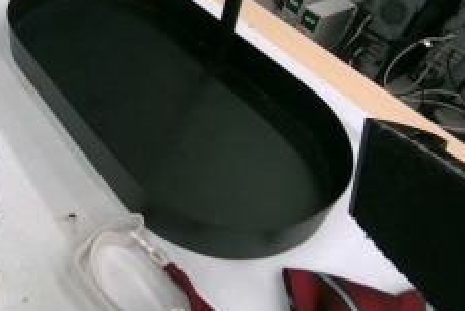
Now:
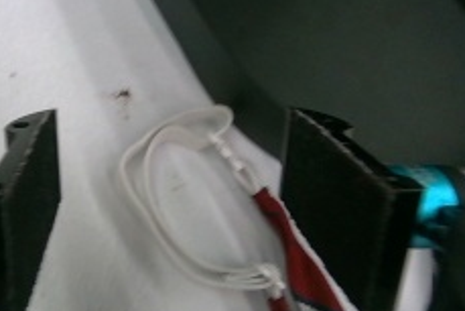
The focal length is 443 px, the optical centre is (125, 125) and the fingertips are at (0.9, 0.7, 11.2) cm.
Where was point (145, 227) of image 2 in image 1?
[96, 299]
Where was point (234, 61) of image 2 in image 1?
[138, 183]
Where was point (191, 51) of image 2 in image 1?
[113, 183]
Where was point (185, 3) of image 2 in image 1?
[104, 152]
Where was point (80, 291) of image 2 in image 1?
out of view
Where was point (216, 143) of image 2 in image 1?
[135, 237]
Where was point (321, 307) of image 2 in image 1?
out of view
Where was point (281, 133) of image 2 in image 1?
[175, 224]
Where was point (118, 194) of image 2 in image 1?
[75, 282]
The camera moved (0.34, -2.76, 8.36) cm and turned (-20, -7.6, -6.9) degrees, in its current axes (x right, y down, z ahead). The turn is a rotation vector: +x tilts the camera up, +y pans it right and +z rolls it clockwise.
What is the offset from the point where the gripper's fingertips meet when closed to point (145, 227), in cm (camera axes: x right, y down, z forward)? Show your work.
Same point in image 1: (96, 299)
Lens distortion: small
With the camera's turn undone = (96, 299) rotated by (20, 7.6, 6.9) degrees = (145, 135)
Disparity in y = 135 − 227 = -92 px
Pixels from centre = 135 − 125 = 10 px
Depth = (focal length × move down − pixels from centre × move ahead) ÷ disparity = (443 × (-2.76) − 10 × 8.36) ÷ (-92) = (-1222.68 − 83.6) ÷ (-92) = -1306.28 ÷ (-92) = 14.2 cm
Right of the camera = (x − centre x) × depth ÷ focal length = (145 − 125) × 14.2 ÷ 443 = 0.6 cm
Down from the camera = (y − centre y) × depth ÷ focal length = (227 − 125) × 14.2 ÷ 443 = 3.3 cm
Offset = (right, down, depth) − fingertips = (0.6, 3.3, 14.2) − (0.9, 0.7, 11.2) = (-0.3, 2.6, 3.0) cm
Between the fingers? no
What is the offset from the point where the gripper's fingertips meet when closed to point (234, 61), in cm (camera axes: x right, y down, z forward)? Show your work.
Same point in image 1: (138, 183)
Lens distortion: small
With the camera's turn undone = (138, 183) rotated by (20, 7.6, 6.9) degrees = (201, 31)
Disparity in x = 201 − 234 = -33 px
Pixels from centre = 201 − 125 = 76 px
Depth = (focal length × move right − pixels from centre × move ahead) ÷ disparity = (443 × 0.34 − 76 × 8.36) ÷ (-33) = (150.62 − 635.36) ÷ (-33) = -484.74 ÷ (-33) = 14.7 cm
Right of the camera = (x − centre x) × depth ÷ focal length = (234 − 125) × 14.7 ÷ 443 = 3.6 cm
Down from the camera = (y − centre y) × depth ÷ focal length = (61 − 125) × 14.7 ÷ 443 = -2.1 cm
Offset = (right, down, depth) − fingertips = (3.6, -2.1, 14.7) − (0.9, 0.7, 11.2) = (2.7, -2.8, 3.5) cm
Between the fingers? no
